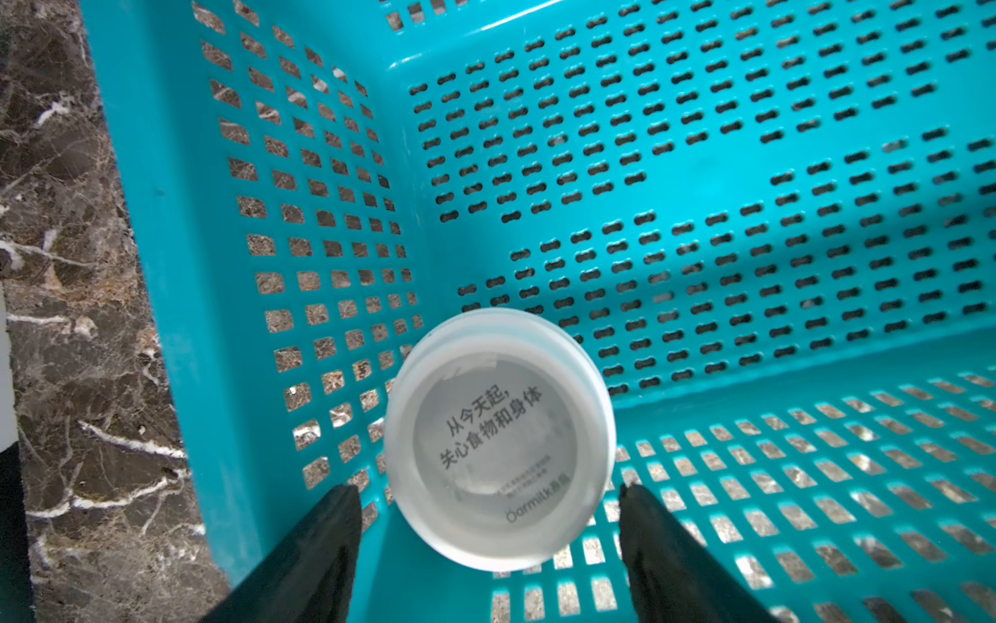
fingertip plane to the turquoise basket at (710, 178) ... 10.5 cm
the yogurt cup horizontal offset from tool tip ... right 0.3 cm
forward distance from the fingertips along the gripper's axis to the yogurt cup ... 1.8 cm
